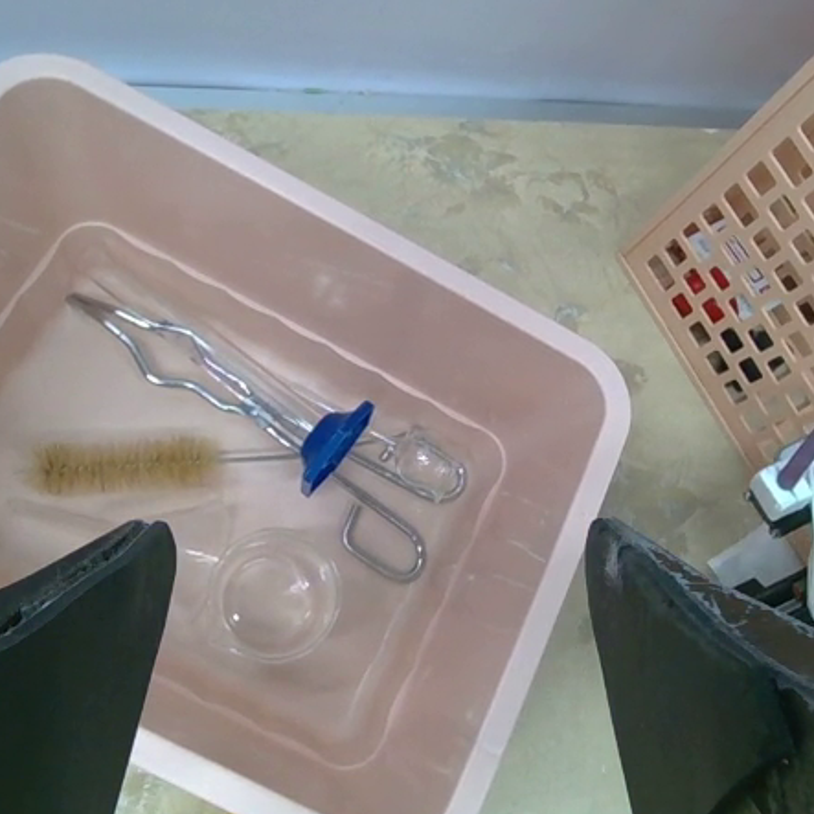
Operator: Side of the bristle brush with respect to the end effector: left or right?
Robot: Left.
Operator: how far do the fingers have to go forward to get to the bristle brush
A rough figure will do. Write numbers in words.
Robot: One hundred seventy-two millimetres.
